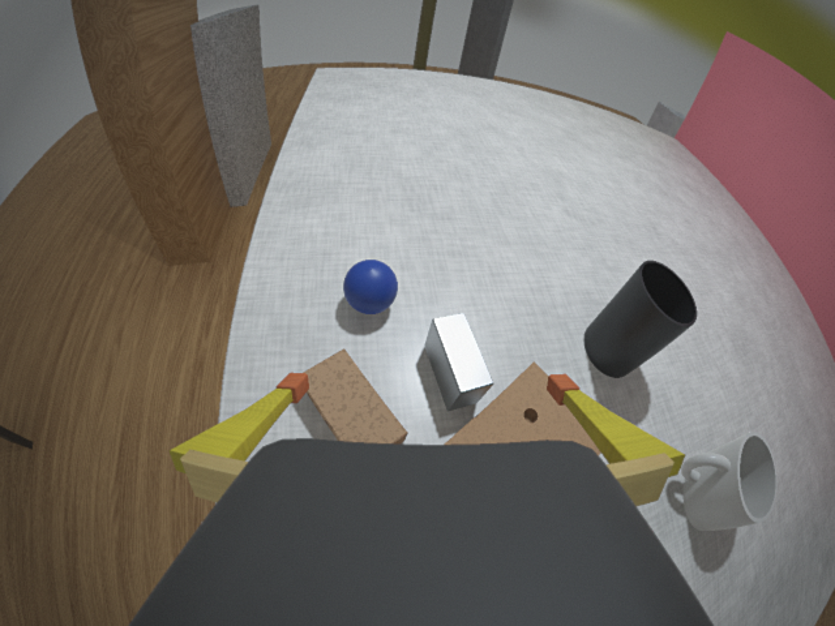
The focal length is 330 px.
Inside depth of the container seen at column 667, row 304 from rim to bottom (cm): 8 centimetres
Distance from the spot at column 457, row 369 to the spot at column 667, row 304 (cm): 19 centimetres
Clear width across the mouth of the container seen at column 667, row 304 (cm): 5 centimetres
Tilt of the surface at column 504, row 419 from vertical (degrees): 90°
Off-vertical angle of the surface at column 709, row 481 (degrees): 2°
